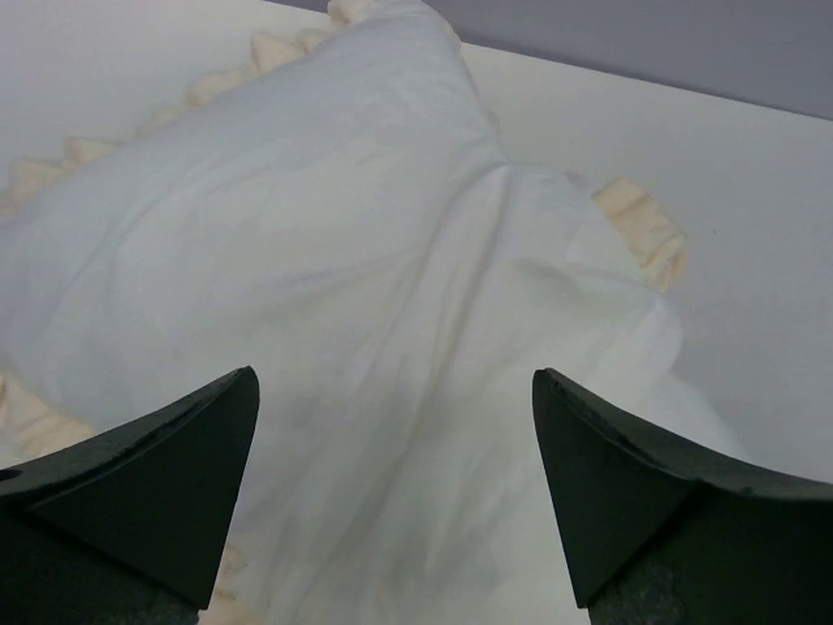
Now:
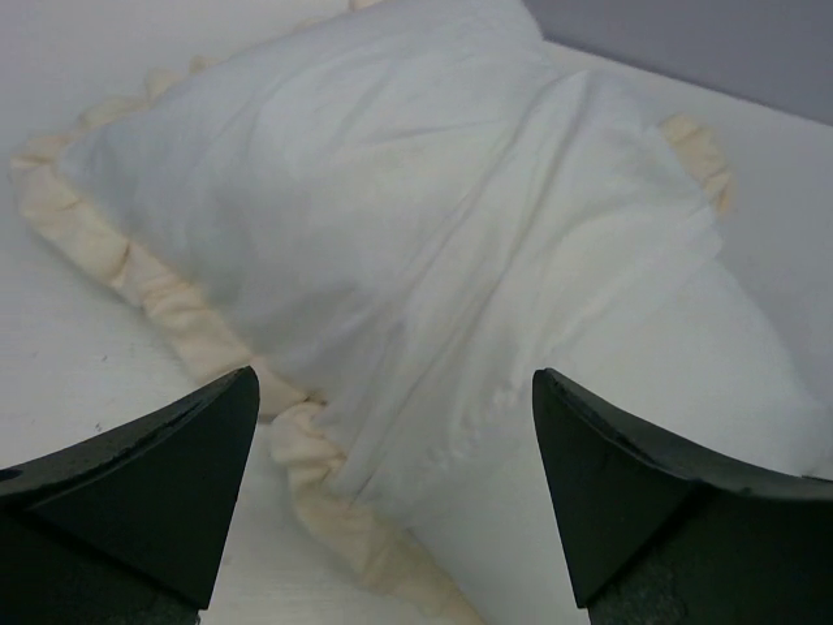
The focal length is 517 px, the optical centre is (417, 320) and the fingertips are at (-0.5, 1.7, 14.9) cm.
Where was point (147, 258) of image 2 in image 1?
[26, 396]
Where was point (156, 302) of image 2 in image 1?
[39, 450]
